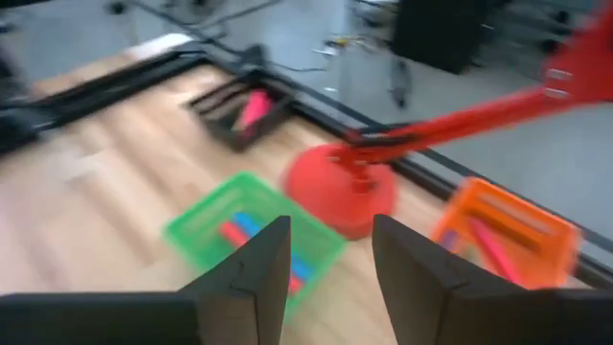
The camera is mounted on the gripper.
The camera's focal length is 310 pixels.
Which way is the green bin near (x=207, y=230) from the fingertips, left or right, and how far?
Left by 12 cm
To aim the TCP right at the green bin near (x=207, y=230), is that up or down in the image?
Down
